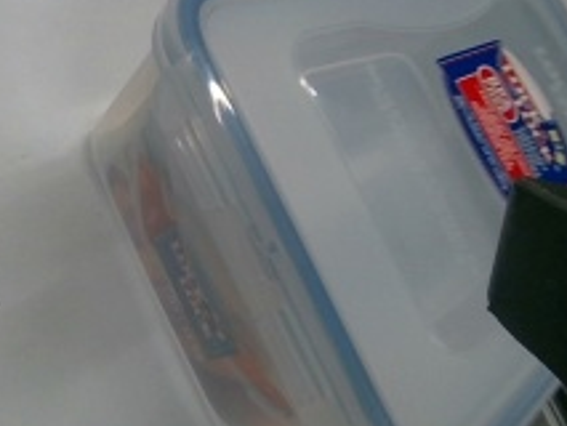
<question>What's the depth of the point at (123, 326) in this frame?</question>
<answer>About 15.7 centimetres from the camera.</answer>
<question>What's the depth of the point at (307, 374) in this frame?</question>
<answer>About 11.4 centimetres from the camera.</answer>
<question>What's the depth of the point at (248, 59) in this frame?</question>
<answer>About 12.4 centimetres from the camera.</answer>
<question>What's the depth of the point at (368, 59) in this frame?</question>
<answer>About 14.8 centimetres from the camera.</answer>
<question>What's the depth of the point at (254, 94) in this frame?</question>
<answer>About 12.1 centimetres from the camera.</answer>
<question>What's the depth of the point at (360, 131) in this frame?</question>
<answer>About 13.7 centimetres from the camera.</answer>
